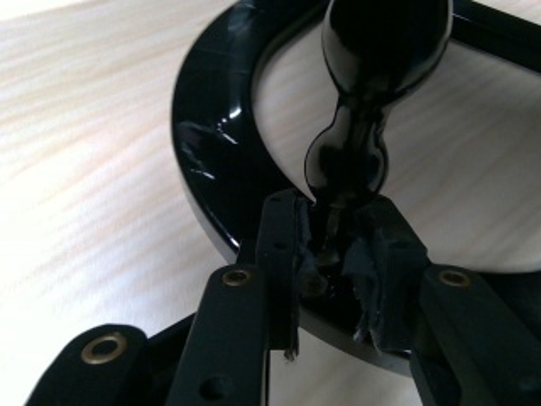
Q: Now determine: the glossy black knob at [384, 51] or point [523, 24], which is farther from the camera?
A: point [523, 24]
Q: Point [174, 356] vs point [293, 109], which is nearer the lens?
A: point [174, 356]
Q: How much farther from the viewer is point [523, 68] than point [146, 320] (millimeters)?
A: 80
